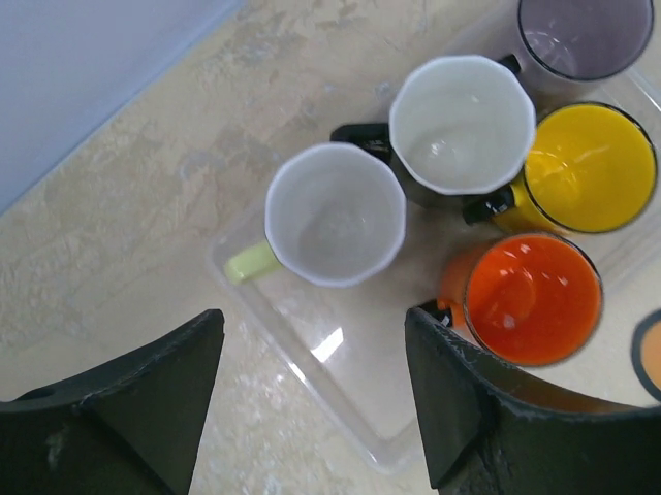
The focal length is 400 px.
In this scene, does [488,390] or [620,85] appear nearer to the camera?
[488,390]

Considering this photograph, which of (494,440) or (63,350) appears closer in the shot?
(494,440)

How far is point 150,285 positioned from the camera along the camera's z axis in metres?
0.35

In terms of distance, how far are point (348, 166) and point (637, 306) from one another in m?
0.28

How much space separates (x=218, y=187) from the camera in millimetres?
349

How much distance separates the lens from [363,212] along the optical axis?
34.2cm

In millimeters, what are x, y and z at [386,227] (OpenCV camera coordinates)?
(31, -14, 242)

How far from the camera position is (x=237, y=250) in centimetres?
34.6

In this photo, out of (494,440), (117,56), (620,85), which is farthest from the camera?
(620,85)

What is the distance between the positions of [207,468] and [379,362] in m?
0.17

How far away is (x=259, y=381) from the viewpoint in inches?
13.38

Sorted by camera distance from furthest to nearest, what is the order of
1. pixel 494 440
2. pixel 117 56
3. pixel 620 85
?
pixel 620 85 > pixel 117 56 > pixel 494 440

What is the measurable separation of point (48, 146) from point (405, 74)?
0.32m

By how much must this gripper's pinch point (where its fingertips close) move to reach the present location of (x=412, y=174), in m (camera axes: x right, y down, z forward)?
(0.053, -0.069, 0.086)

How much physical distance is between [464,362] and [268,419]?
286 mm

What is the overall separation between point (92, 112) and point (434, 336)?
14.44 inches

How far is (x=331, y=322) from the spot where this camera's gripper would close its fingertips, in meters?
0.20

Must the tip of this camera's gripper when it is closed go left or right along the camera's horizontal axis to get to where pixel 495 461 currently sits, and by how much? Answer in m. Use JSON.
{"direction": "right", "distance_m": 0.036}

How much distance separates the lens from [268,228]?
23.1cm

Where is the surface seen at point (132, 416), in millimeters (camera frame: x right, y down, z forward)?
(-40, 33, 79)

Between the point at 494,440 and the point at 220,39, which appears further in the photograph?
the point at 220,39

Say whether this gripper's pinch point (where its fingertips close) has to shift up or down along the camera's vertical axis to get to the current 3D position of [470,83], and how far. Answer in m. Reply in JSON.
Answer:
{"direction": "up", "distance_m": 0.129}

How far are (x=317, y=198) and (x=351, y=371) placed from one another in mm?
148

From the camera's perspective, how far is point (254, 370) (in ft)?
1.12

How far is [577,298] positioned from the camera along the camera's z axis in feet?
0.88

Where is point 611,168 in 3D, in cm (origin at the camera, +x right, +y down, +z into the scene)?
(19.6, -5.9, 28.2)

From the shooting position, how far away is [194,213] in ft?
1.14
